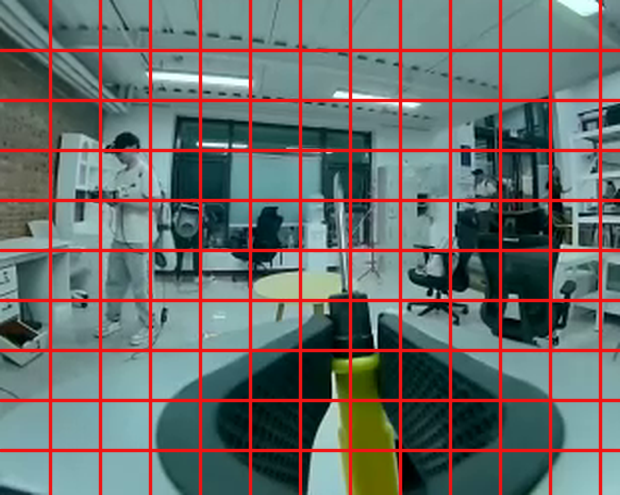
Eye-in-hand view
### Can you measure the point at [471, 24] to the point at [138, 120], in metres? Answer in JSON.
{"answer_m": 4.89}

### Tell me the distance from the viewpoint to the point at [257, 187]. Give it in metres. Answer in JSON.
{"answer_m": 5.02}

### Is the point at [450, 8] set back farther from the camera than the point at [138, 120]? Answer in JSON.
{"answer": false}

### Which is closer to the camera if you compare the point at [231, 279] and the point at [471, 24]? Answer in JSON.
{"answer": "point at [471, 24]"}

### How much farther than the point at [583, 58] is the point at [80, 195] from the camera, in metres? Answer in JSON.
{"answer_m": 1.37}

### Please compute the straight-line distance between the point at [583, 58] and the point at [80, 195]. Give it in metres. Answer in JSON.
{"answer_m": 6.53}

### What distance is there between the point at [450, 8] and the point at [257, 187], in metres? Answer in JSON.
{"answer_m": 3.92}

